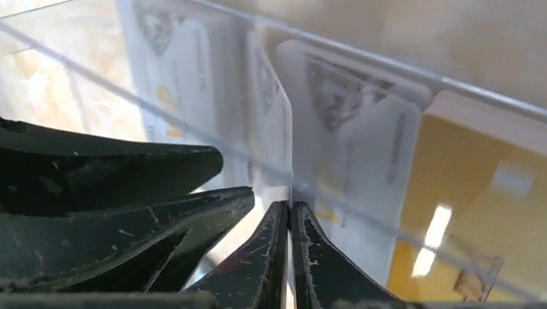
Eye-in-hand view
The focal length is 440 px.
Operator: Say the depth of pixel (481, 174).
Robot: about 11.6 cm
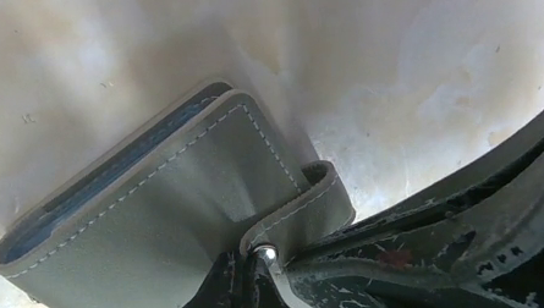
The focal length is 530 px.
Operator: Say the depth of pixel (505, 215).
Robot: about 7.5 cm
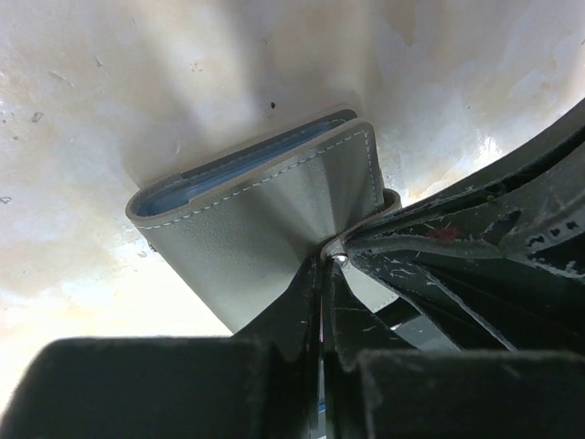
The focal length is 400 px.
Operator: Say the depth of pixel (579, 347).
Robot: about 8.3 cm
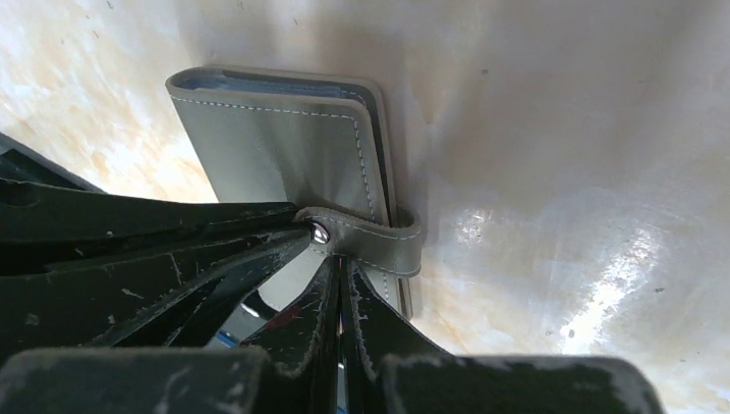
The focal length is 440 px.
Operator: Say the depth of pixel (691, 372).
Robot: about 12.3 cm
